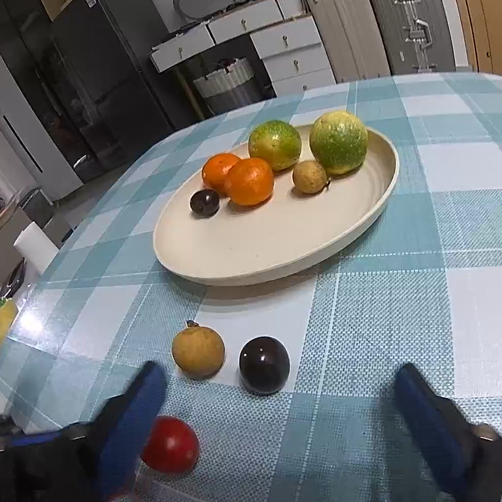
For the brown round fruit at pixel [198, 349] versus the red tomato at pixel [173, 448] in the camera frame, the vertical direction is up.
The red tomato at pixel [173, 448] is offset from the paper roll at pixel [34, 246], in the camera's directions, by 49.7 cm to the right, 16.1 cm down and 41.2 cm back.
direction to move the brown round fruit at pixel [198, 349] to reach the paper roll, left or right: left
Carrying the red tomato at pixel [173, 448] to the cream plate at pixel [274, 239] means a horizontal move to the right in the frame.
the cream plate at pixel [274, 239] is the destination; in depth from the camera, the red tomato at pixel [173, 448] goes farther
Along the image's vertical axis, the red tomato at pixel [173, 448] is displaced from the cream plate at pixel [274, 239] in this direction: down.
